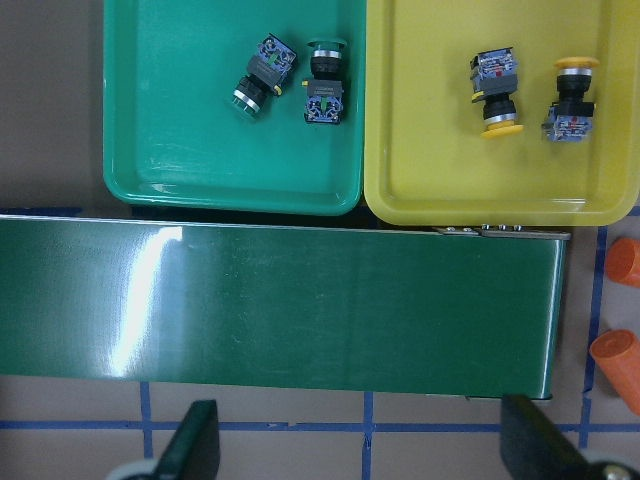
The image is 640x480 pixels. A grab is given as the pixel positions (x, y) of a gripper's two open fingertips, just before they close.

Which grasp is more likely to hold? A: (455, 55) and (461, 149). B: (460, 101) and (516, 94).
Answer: B

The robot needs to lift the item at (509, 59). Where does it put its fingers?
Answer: [[459, 100], [517, 94]]

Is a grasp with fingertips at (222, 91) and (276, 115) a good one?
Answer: Yes

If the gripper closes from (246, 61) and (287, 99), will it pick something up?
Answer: Yes

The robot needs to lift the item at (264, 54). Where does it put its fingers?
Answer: [[240, 66], [292, 98]]

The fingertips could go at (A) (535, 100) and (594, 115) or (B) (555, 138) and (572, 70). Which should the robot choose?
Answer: A

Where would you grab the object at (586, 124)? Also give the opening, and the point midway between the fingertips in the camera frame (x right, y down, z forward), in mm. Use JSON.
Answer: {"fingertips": [[529, 106], [597, 103]], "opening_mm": 66, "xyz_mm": [236, -132, 453]}

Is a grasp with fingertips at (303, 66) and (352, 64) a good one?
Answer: Yes

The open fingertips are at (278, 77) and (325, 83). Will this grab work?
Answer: No

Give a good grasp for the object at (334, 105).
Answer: [[304, 70], [350, 74]]

